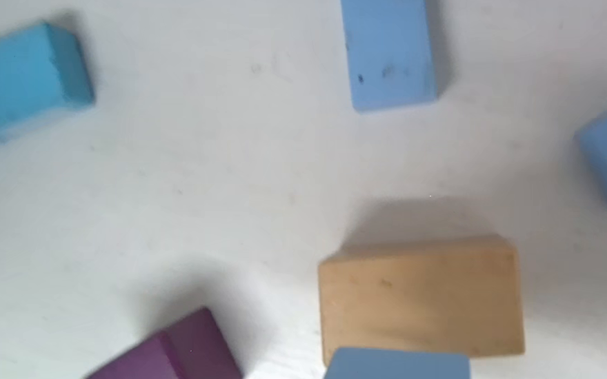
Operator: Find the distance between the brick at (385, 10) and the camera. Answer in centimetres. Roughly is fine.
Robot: I'd estimate 15cm.
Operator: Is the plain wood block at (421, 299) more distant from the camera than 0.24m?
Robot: no
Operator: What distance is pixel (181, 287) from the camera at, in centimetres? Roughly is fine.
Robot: That's 19cm.
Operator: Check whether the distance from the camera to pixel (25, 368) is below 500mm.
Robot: yes
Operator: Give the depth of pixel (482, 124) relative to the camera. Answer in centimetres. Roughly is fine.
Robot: Roughly 15cm.
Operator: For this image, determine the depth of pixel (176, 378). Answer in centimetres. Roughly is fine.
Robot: Roughly 15cm from the viewpoint.
